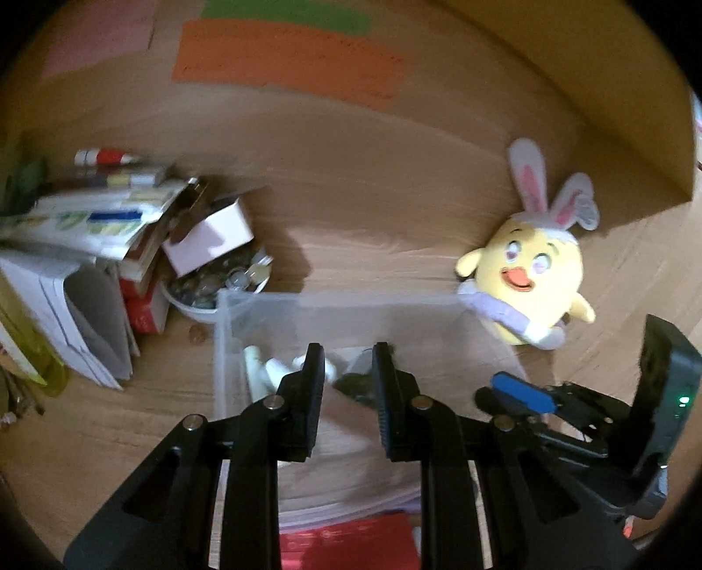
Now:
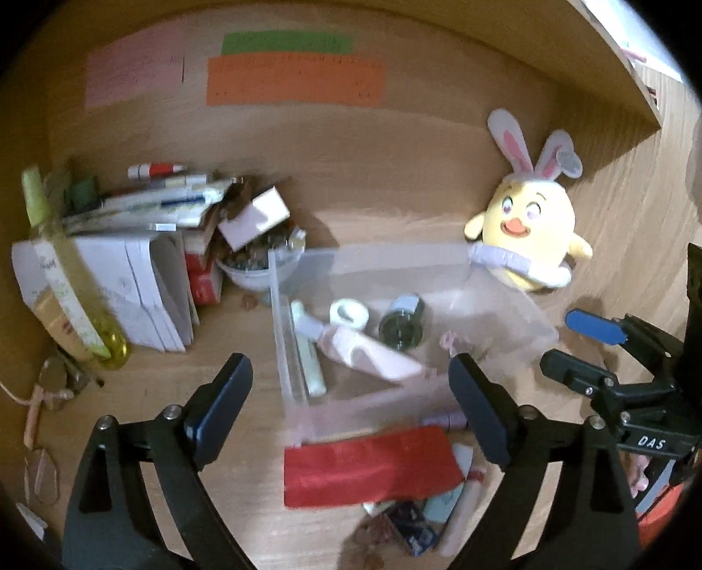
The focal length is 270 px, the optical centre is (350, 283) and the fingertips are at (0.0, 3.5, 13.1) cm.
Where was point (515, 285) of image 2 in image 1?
[502, 339]
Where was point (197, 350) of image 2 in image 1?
[135, 389]
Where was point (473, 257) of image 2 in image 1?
[462, 302]
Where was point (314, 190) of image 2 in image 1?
[291, 202]
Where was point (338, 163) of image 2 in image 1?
[326, 173]
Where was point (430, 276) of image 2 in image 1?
[412, 325]
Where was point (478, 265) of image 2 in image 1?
[467, 312]
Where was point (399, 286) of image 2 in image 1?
[374, 334]
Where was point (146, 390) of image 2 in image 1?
[83, 428]
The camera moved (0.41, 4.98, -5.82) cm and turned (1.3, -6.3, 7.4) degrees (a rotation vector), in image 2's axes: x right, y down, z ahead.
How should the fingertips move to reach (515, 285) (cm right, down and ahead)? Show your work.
Match in image 1: (502, 339)
Lens distortion: too large to triangulate
Depth by eye ≈ 26.6 cm
Right of the camera ≈ 18.7 cm
Down from the camera ≈ 0.2 cm
From the fingertips = (right, down, depth) - fingertips = (18.7, 0.2, 26.6) - (0.0, 3.5, 13.1) = (18.7, -3.3, 13.5) cm
Between the fingers? no
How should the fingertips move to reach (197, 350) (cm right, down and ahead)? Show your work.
Match in image 1: (135, 389)
Lens distortion: too large to triangulate
Depth by eye ≈ 24.3 cm
Right of the camera ≈ -16.0 cm
Down from the camera ≈ 6.9 cm
From the fingertips = (right, down, depth) - fingertips = (-16.0, 6.9, 24.3) - (0.0, 3.5, 13.1) = (-16.0, 3.4, 11.2) cm
Between the fingers? no
